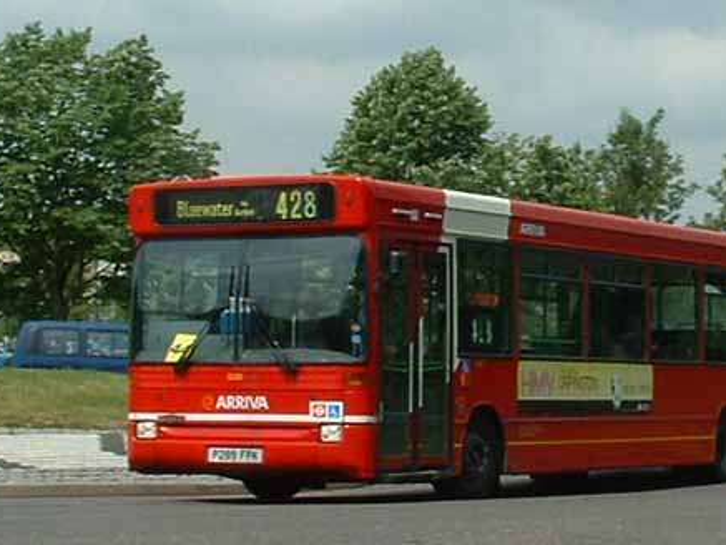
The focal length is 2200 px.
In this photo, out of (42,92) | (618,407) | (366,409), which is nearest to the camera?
(366,409)

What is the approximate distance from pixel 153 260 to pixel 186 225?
0.46m

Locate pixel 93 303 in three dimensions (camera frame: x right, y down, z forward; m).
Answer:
(-8.25, 0.94, 67.31)

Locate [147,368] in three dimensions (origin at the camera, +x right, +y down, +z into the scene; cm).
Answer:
(-202, 89, 2050)

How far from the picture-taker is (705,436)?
2596 cm

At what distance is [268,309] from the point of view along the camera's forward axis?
19.9m

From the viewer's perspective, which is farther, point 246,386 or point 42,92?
point 42,92

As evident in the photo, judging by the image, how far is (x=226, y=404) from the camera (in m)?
20.0

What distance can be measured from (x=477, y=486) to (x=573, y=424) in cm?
217

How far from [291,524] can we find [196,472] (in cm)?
381

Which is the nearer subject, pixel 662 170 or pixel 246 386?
pixel 246 386

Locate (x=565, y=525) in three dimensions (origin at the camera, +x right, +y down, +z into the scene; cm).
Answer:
(156, 195, 1693)

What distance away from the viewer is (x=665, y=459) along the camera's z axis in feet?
82.1

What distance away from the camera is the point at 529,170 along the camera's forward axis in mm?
65655

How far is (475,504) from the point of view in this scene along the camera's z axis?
19.9 metres

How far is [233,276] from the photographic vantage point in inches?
791

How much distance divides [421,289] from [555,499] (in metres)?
2.84

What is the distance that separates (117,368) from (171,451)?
3107 centimetres

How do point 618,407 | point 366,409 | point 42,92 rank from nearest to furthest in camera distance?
1. point 366,409
2. point 618,407
3. point 42,92

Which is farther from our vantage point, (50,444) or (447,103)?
(447,103)

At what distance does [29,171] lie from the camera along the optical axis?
198 ft

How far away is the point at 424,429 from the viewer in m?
20.5

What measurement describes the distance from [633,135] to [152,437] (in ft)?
156
